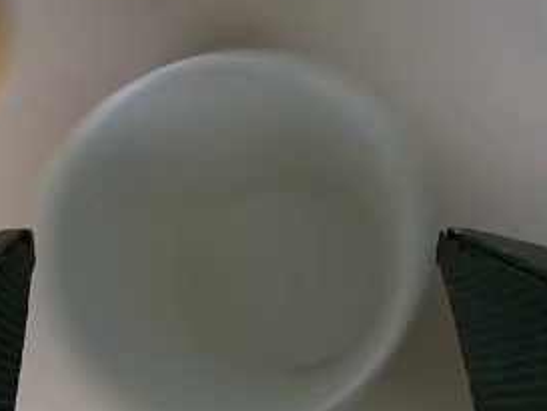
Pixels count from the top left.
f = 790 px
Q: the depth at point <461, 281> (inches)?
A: Point <461, 281> sits about 4.2 in away.
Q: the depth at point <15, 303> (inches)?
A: Point <15, 303> sits about 3.6 in away.
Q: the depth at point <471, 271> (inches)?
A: Point <471, 271> sits about 4.0 in away.
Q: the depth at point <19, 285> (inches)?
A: Point <19, 285> sits about 3.7 in away.
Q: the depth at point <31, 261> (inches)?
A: Point <31, 261> sits about 4.0 in away.
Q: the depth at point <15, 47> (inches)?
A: Point <15, 47> sits about 10.1 in away.
